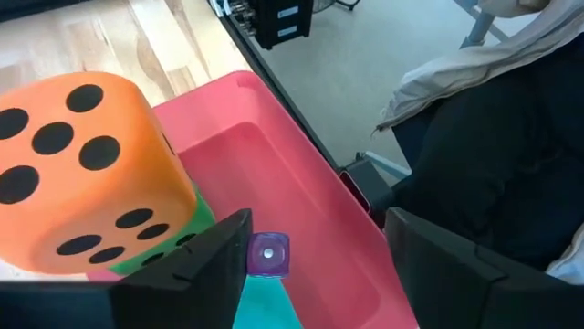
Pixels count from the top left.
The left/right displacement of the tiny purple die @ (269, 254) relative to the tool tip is 0.018 metres to the left.
